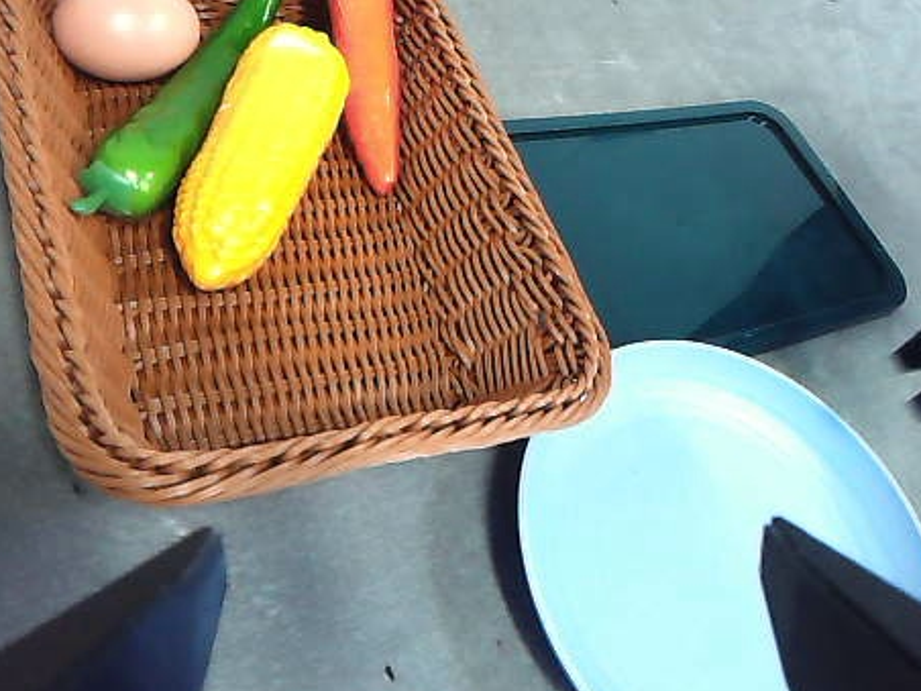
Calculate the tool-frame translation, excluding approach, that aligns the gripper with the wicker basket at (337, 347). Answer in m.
Go 0.066 m to the left and 0.070 m down.

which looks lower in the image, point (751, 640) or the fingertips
Point (751, 640) is lower in the image.

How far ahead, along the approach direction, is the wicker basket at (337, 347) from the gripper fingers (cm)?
Something like 24.5 cm.

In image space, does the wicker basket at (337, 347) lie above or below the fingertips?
In the frame, the wicker basket at (337, 347) is above the fingertips.

